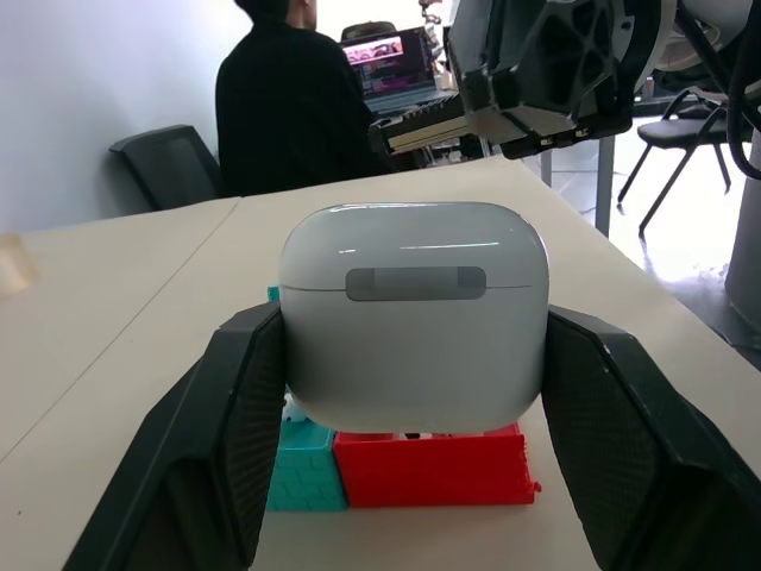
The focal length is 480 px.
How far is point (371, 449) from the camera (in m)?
0.180
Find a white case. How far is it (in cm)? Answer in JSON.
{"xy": [413, 303], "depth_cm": 8.4}
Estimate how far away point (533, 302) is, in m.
0.085
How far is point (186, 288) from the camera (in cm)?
46.8
